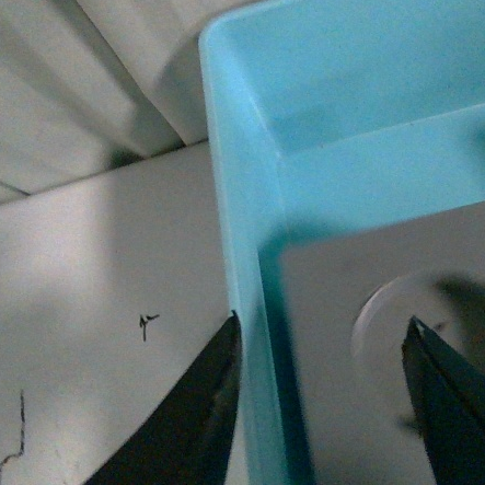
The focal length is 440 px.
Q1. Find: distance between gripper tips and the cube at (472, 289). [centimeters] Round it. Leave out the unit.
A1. 7

